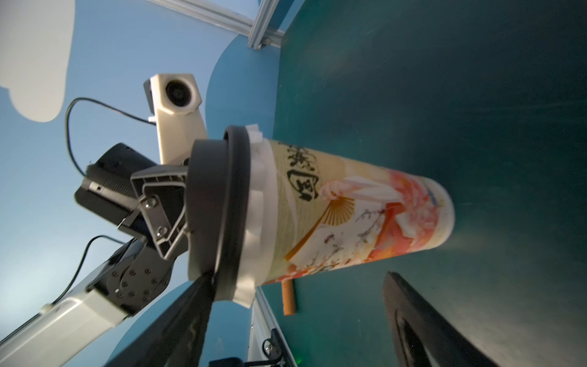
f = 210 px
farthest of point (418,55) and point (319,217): point (418,55)
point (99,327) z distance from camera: 26.8 centimeters
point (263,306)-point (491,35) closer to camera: point (491,35)
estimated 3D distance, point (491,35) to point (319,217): 18.1 centimeters
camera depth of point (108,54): 54.2 centimeters
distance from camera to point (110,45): 54.4 centimeters
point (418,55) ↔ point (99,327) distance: 48.3 centimeters
